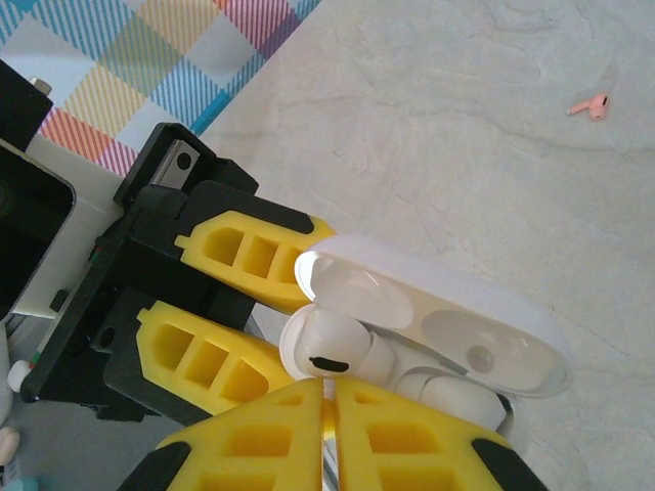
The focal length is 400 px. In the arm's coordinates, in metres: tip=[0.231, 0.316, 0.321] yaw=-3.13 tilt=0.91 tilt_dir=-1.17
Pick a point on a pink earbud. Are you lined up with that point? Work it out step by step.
Pink earbud: pixel (597, 104)
Spot straight below the gripper: (483, 396)
Error right in the image ≈ 0.136 m
Error up in the image ≈ 0.249 m
Image right, in the arm's axes = (cos(yaw), sin(yaw)) = (cos(-3.13), sin(-3.13)) = (-1.000, -0.012)
Image up, in the arm's axes = (-sin(yaw), cos(yaw)) = (0.012, -1.000)
Move = error right × image right + error up × image up = 0.136 × (-1.000, -0.012) + 0.249 × (0.012, -1.000) = (-0.133, -0.251) m
New position = tip + move = (0.231, 0.316) + (-0.133, -0.251) = (0.098, 0.065) m
Length of the move = √((-0.133)² + (-0.251)²) = 0.284 m
Lined up (within 0.02 m)? 0.284 ≥ 0.02, so no
